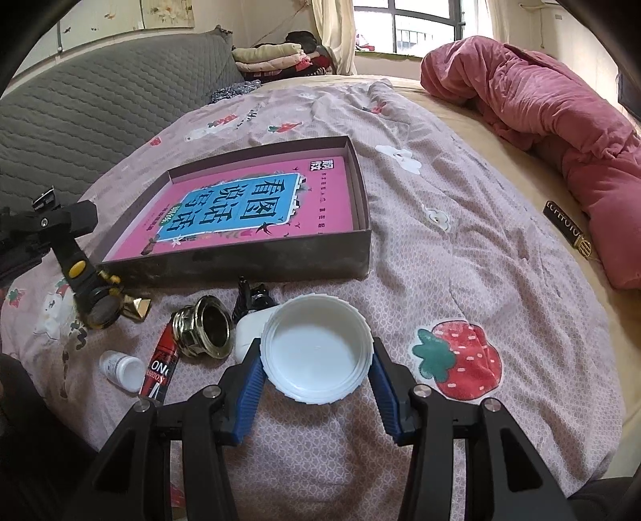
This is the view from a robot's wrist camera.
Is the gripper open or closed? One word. Open
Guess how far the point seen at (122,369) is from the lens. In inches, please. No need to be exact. 5 inches
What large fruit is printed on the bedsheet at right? A red strawberry
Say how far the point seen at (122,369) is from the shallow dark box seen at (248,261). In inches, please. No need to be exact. 5 inches
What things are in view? A shallow box with a pink inside, a round white cap, a metal fitting, a red tube and a pink quilt are on a bed, with folded cloths behind.
